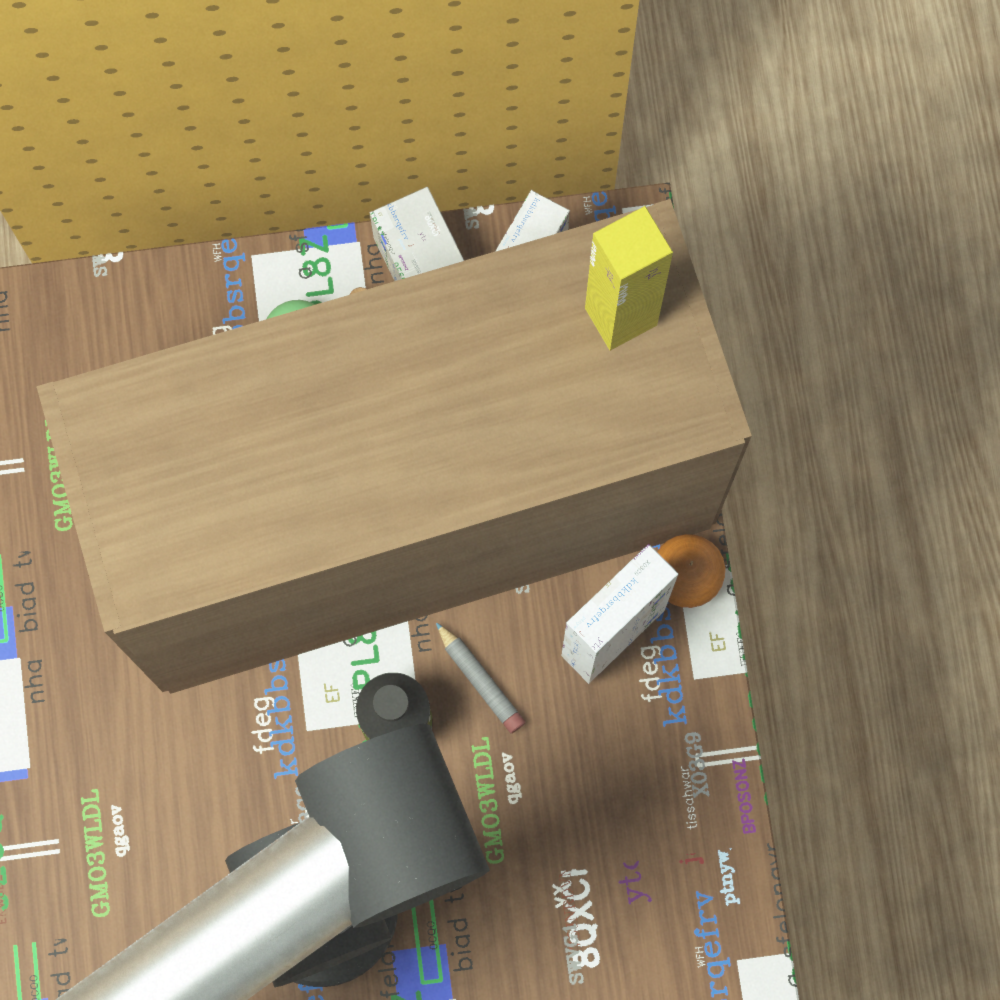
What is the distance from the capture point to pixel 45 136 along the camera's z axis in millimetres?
2597

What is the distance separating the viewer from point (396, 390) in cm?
192.3

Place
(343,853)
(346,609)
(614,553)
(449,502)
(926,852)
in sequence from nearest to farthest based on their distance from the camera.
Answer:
(343,853), (449,502), (346,609), (614,553), (926,852)

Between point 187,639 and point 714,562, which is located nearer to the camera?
point 187,639

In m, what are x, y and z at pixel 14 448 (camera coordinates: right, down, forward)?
(-0.454, -0.048, 2.252)

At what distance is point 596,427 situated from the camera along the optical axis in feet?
6.285

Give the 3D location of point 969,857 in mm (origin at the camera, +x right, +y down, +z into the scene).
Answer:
(578, 440, 2966)

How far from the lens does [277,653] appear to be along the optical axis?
7.122 ft

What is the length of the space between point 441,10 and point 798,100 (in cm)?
89.2

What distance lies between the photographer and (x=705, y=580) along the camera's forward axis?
2.166 m

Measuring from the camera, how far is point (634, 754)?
86.16 inches

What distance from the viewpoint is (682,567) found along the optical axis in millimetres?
2164

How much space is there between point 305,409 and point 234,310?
39.0 centimetres

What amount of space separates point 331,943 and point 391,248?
0.649m

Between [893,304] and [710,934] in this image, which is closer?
[710,934]

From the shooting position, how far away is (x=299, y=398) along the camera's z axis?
75.64 inches

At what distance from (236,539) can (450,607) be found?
36.3 cm
